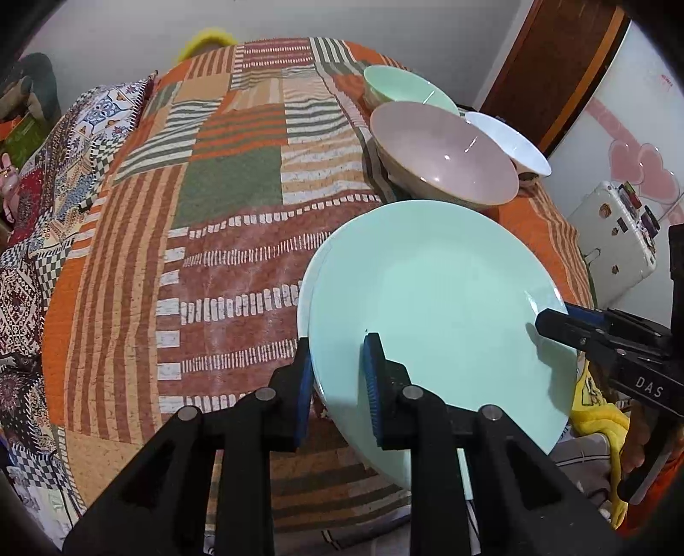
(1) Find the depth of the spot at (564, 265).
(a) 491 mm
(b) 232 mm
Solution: b
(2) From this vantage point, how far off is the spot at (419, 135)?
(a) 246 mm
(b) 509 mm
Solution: a
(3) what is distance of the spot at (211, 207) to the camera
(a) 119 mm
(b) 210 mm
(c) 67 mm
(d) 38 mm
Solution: b
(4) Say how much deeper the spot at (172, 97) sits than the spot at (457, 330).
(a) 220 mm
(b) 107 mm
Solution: a
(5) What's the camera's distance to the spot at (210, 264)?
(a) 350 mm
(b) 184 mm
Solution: b
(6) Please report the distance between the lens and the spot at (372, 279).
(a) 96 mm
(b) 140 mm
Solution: b
